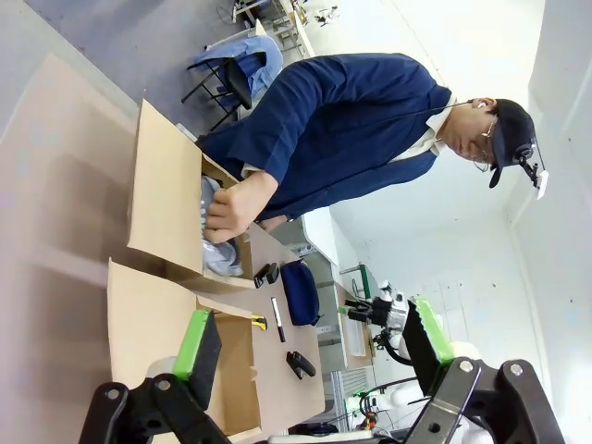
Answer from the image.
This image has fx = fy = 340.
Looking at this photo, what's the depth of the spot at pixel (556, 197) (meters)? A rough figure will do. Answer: 2.53 m
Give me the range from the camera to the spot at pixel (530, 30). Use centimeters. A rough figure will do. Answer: 225 cm
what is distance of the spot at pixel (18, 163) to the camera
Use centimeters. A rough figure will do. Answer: 32 cm
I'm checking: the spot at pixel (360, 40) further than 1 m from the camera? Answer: yep
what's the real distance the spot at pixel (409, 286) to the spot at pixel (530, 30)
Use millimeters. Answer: 3017 mm
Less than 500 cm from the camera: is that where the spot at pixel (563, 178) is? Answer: yep
